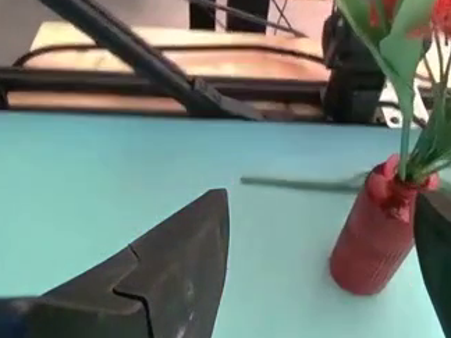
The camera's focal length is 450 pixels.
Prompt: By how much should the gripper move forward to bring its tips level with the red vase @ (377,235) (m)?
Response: The red vase @ (377,235) is 0.169 m ahead.

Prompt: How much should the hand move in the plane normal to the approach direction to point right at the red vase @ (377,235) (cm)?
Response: The gripper should go 5.5 cm to the right and 11.8 cm down.

